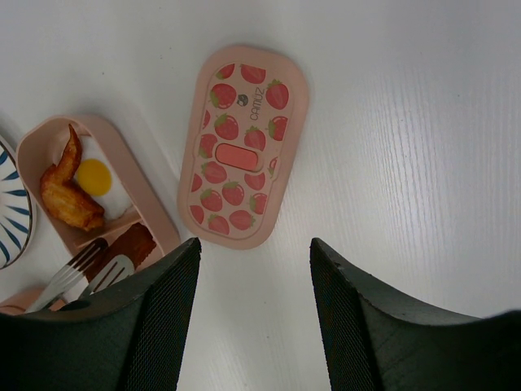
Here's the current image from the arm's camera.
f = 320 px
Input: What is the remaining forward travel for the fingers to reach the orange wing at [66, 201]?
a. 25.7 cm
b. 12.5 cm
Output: b
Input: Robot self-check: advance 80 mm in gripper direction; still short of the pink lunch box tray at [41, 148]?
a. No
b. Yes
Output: b
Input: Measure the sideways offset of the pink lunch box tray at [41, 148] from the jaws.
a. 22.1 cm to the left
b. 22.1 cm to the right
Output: a
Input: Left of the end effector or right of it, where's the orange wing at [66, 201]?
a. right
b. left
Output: b
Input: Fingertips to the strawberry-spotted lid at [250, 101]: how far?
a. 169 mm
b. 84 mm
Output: a
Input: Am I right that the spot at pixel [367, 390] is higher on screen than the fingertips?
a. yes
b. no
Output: b
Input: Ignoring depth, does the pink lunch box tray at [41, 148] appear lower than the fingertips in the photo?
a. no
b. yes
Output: a
